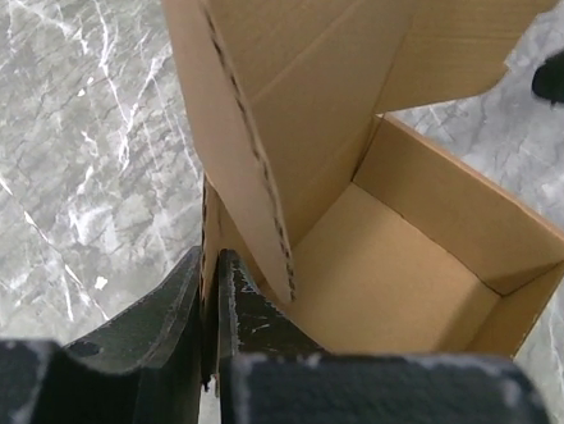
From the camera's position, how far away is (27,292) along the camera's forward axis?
24.6 cm

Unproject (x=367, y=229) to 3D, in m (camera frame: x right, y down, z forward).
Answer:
(0.045, 0.009, 0.273)

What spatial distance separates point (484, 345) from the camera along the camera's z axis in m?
0.236

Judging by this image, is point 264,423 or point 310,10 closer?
point 264,423

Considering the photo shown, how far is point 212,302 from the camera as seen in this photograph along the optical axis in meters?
0.100

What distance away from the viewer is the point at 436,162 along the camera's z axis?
234 millimetres

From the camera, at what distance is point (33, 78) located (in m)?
0.297

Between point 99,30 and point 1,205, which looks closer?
point 1,205

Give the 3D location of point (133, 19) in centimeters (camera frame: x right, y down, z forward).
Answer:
(-9.8, -12.8, 32.1)

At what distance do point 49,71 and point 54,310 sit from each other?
0.153 m

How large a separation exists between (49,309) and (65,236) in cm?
3.9

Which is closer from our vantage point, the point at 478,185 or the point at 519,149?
the point at 478,185

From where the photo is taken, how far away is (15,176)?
0.888 ft

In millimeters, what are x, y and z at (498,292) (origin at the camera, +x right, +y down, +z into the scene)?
(108, 40, 263)

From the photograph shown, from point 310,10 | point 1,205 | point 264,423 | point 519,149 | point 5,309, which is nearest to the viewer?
point 264,423

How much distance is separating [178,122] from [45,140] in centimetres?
7.9

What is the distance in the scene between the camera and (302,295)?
10.09 inches

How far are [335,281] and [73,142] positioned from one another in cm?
16.8

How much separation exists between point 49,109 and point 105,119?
0.036m

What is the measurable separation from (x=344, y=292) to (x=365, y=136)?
3.13 inches

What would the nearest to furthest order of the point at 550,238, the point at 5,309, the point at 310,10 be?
the point at 310,10 < the point at 550,238 < the point at 5,309

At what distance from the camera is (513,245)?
236mm

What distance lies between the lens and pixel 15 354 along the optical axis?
33mm
